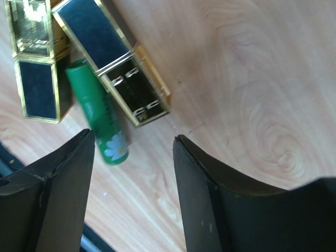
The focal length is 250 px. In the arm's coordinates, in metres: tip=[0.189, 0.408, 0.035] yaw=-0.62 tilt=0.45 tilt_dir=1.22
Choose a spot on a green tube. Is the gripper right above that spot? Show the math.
Green tube: at (101, 113)
Where the gripper would land: (136, 123)
Gap right in the picture ≈ -0.018 m
Gap up in the picture ≈ 0.015 m
Picture right, in the arm's axes = (cos(yaw), sin(yaw)) = (cos(-0.62), sin(-0.62)) = (0.814, -0.581)
Picture up, in the arm's axes = (-sin(yaw), cos(yaw)) = (0.581, 0.814)
Move = gap right × picture right + gap up × picture up = -0.018 × (0.814, -0.581) + 0.015 × (0.581, 0.814) = (-0.006, 0.023) m
New position = tip + move = (0.189, 0.408) + (-0.006, 0.023) = (0.183, 0.431) m
Length of the move = √((-0.006)² + 0.023²) = 0.024 m
Lined up (within 0.02 m)? 0.024 ≥ 0.02, so no
